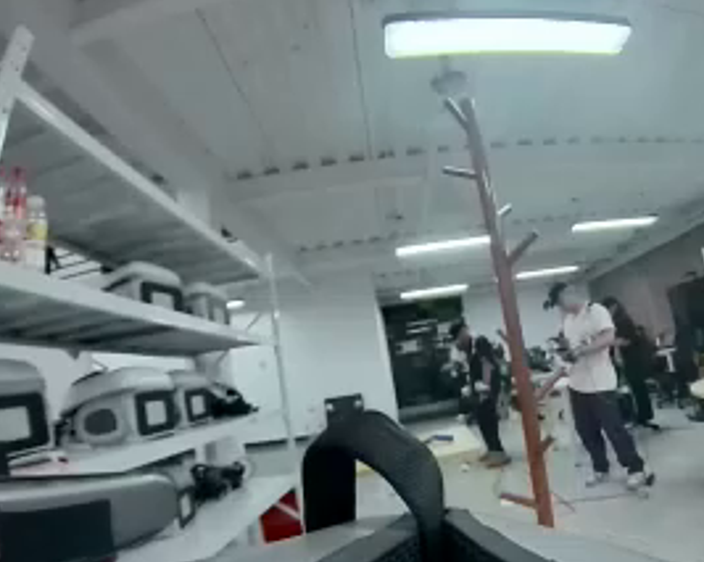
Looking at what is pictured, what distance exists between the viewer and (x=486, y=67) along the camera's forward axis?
2.25m

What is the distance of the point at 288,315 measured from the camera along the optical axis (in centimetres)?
604.8

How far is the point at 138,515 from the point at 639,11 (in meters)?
2.74

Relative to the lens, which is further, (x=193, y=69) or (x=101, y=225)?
(x=193, y=69)

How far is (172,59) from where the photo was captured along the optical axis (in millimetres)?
2033

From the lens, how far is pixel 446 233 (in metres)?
5.12

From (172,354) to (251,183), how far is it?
1.58 metres

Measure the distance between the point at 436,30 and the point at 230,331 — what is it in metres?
1.58

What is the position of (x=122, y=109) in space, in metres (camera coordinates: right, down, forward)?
(-1.229, -0.906, 1.992)

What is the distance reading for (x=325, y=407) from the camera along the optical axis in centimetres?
570.9

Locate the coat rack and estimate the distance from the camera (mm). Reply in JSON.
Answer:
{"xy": [510, 320], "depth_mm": 730}

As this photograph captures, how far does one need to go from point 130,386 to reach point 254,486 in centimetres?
122.4

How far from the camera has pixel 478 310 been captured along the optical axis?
5.34 m

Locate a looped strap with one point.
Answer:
(362,478)

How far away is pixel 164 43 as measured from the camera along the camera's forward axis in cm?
191.3

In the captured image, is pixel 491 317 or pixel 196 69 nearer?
pixel 196 69

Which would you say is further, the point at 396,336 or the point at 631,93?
the point at 396,336

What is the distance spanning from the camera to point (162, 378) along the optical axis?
1.38 metres

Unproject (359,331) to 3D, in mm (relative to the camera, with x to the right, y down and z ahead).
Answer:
(107, 730, 5830)
